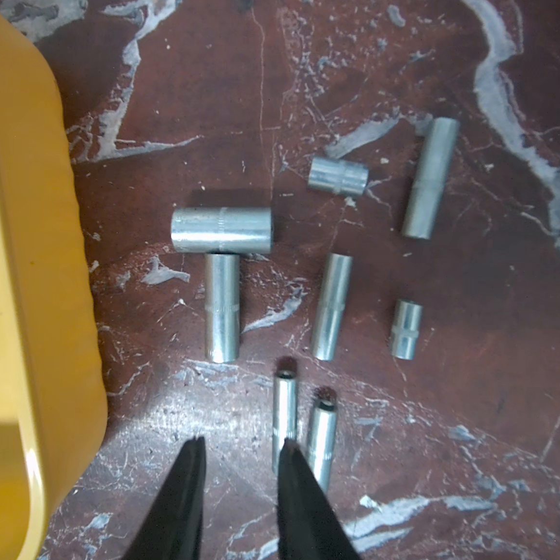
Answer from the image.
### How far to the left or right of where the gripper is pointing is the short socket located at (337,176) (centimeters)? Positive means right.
+4.2

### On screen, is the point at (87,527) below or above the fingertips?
below

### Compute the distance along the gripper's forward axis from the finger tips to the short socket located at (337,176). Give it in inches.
3.2

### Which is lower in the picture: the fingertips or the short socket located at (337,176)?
the fingertips

